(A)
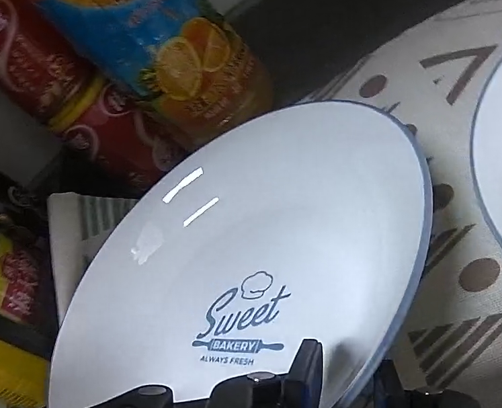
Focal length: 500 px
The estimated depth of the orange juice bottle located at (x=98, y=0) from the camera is 24.7 centimeters.
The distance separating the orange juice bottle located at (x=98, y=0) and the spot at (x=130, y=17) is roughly 2.1 centimeters.
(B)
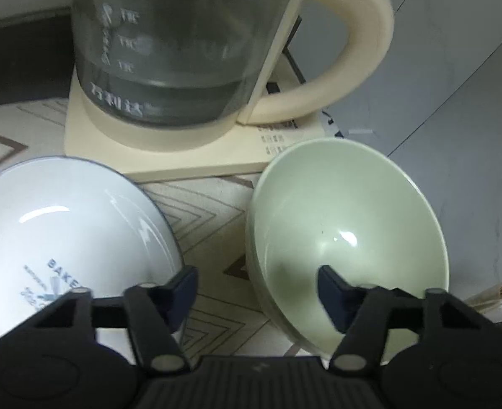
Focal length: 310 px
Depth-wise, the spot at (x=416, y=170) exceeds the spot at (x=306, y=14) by 47.5 centimeters.
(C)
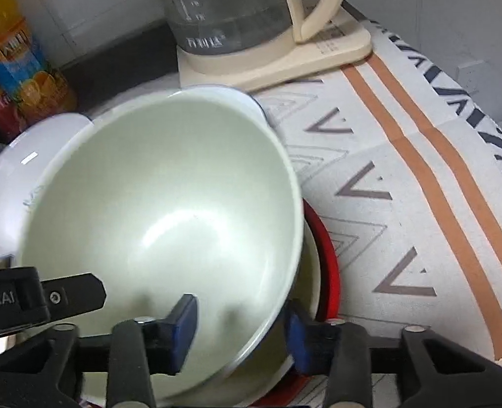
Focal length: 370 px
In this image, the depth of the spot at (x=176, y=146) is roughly 18.1 centimeters.
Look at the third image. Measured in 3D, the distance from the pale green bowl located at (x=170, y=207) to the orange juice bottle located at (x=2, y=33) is 36.5 centimeters.
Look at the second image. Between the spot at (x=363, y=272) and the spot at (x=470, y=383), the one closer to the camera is the spot at (x=470, y=383).
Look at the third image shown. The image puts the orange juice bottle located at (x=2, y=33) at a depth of 34.0 centimeters.
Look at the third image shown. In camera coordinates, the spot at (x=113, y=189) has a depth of 18.8 centimeters.
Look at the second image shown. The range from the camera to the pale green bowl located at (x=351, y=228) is 24.3 centimeters.
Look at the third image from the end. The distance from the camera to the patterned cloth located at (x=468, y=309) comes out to 17.9 centimeters.
